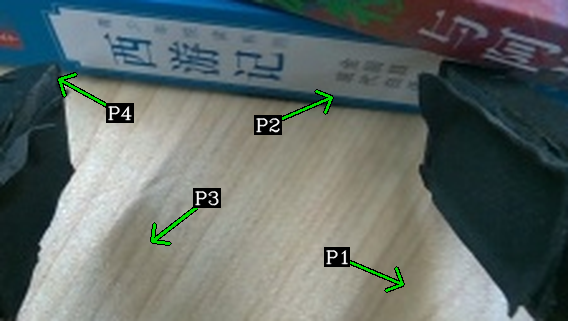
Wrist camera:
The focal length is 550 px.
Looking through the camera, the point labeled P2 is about 4.7 inches away.
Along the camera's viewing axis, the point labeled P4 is 3.6 inches out.
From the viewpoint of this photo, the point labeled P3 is 4.4 inches away.
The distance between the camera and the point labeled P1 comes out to 4.4 inches.
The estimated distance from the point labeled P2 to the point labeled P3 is 1.9 inches.
